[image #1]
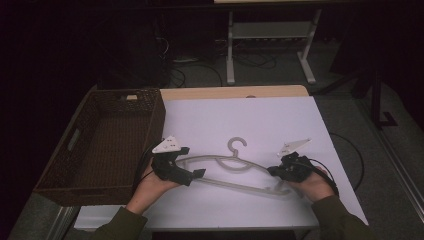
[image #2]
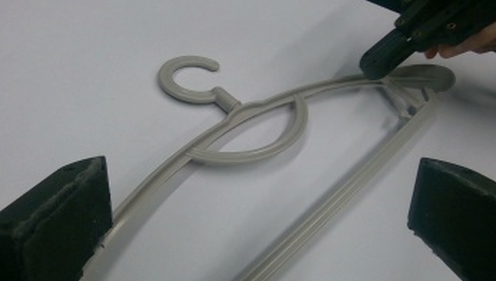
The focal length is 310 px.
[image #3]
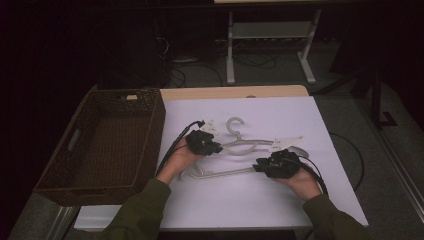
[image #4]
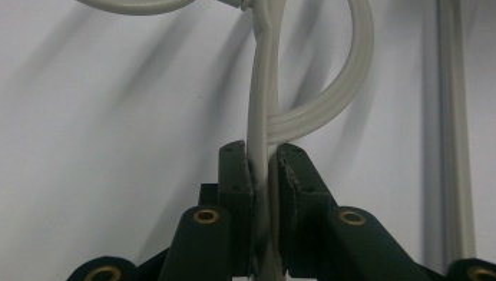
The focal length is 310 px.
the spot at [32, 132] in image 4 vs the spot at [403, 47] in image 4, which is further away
The spot at [403, 47] in image 4.
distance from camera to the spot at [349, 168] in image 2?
24.7 cm.
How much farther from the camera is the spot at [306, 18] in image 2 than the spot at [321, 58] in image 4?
22.5 cm.
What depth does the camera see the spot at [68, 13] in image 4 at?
18.0 cm.
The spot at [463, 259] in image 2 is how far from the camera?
7.8 cm.
